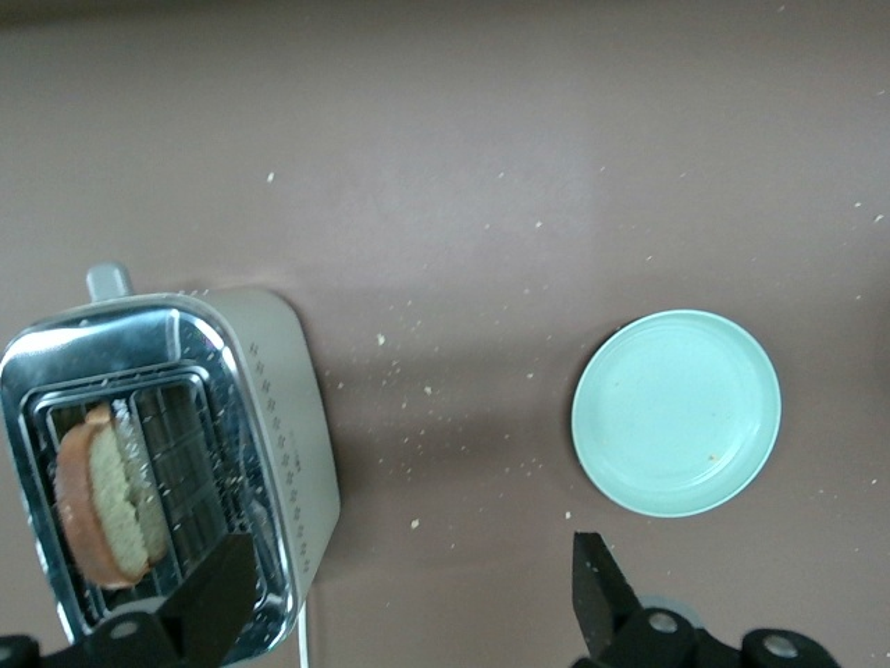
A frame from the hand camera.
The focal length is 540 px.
> Would shoving the toaster leftward bring it closer to the middle of the picture?
No
> One statement says the toaster is right of the image centre; another says it is left. Which should be accepted, the first or the second?
The second
> To get the plate located at <677, 400> out of the picture by the shortest sideways route, do I slide it right or left?
Right
> Once the photo is flipped top to bottom, which side of the frame holds the plate located at <677, 400>, right or left?
Right
